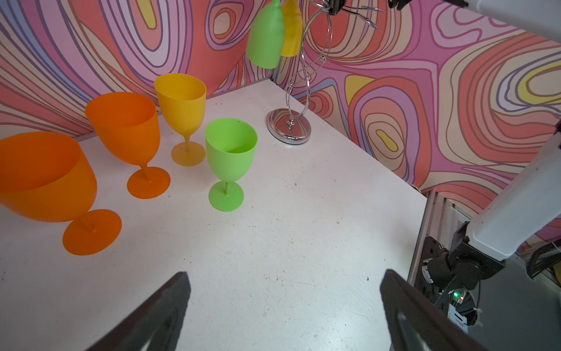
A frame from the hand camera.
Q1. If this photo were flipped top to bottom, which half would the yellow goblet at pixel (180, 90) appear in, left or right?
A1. Left.

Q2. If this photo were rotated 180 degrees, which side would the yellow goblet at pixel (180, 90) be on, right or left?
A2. Right.

